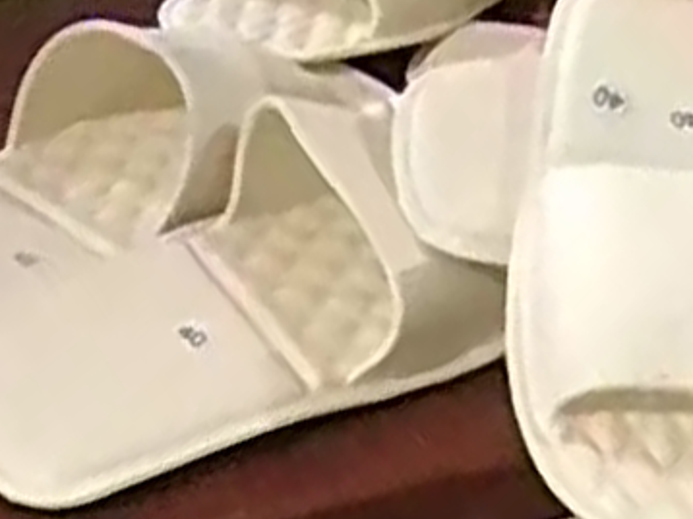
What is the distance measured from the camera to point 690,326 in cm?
42.6

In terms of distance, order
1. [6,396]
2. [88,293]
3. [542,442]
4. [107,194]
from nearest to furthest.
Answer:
1. [542,442]
2. [6,396]
3. [88,293]
4. [107,194]

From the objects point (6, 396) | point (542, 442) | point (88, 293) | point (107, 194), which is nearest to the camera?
point (542, 442)

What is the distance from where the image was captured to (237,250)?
525 millimetres

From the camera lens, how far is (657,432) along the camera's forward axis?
1.439 feet

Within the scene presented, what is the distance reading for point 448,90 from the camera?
51.4 centimetres

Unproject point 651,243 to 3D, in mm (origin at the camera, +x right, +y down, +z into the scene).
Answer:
(88, -5, 437)

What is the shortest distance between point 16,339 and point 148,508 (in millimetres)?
74

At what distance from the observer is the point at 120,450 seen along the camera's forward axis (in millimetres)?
456

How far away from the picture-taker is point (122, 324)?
1.624 ft

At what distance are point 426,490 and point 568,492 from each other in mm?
98

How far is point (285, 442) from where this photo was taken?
480mm

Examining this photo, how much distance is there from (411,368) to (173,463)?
3.45 inches

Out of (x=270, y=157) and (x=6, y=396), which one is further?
(x=270, y=157)

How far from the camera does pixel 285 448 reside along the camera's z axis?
480mm

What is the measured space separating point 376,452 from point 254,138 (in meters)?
0.126

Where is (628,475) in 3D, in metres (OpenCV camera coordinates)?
(0.080, 0.062, 0.424)

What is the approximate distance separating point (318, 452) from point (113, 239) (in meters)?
0.119

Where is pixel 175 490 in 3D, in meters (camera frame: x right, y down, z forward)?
(-0.054, 0.073, 0.462)

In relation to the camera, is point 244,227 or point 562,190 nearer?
point 562,190

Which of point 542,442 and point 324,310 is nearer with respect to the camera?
point 542,442

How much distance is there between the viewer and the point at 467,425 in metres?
0.510

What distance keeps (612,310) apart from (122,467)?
0.512ft
